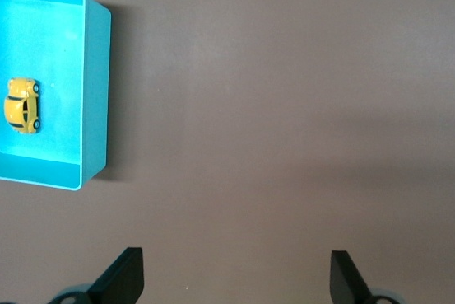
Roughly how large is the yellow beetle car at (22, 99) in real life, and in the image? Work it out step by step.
Real size ~ 10.1 cm
Edges: (22, 77), (22, 132)
Size in pixels = 132 - 77 = 55 px
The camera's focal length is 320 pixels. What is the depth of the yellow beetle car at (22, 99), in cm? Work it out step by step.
Depth = focal length * real size / size in pixels = 320 * 10.1 / 55 = 58.8 cm
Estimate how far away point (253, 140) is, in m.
0.61
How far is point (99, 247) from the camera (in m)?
0.67
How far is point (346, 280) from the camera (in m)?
0.12
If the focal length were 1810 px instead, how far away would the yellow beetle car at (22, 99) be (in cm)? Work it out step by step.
Depth = focal length * real size / size in pixels = 1810 * 10.1 / 55 = 332.4 cm
